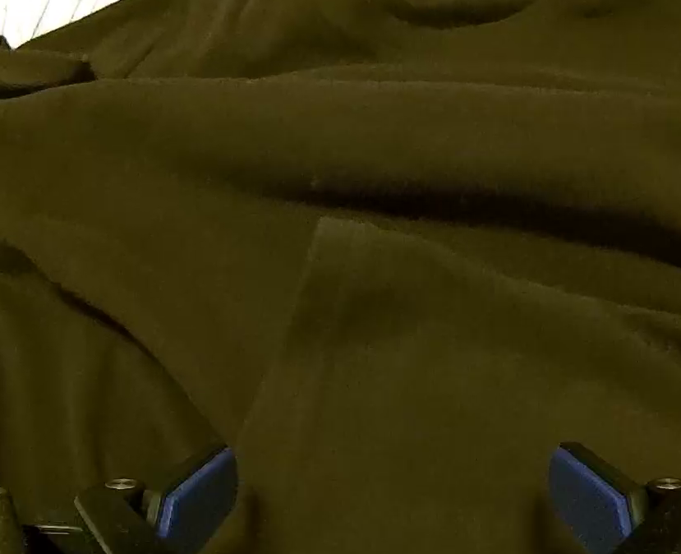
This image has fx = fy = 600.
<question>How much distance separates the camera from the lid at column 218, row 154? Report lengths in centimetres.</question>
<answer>Not in view.</answer>
<question>Where in the image do you see the dark olive-brown sweater, and how far from the camera (in centimetres)?</question>
<answer>column 431, row 163, 18.4 cm</answer>
